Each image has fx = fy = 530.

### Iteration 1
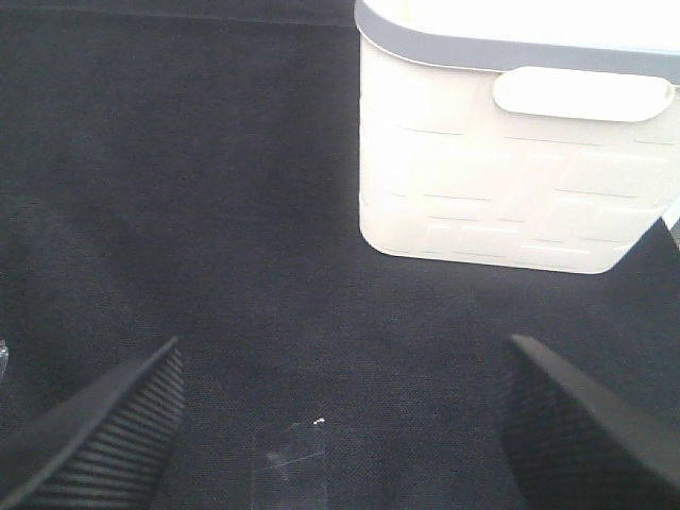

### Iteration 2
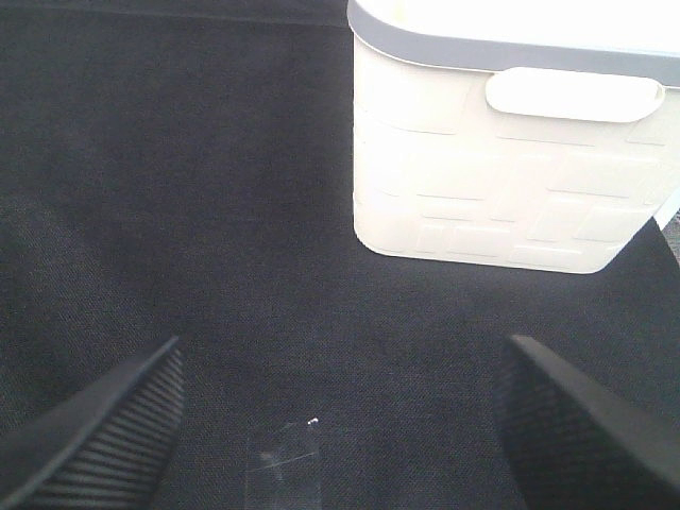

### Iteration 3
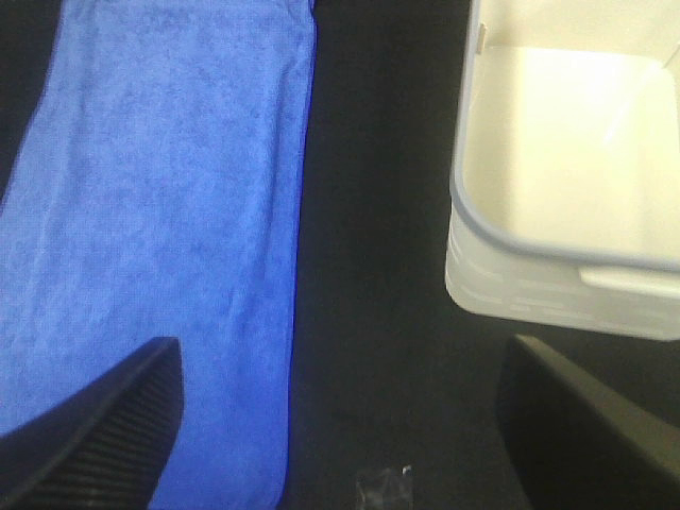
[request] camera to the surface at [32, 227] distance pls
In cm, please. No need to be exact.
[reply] 55
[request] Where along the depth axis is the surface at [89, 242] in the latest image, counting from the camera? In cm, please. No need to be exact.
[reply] 54
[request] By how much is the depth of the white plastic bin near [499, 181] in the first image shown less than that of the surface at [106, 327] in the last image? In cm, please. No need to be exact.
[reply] 15
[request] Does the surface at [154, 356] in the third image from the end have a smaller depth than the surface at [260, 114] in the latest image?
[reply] Yes
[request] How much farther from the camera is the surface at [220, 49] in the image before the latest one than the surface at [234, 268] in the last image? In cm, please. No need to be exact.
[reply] 10
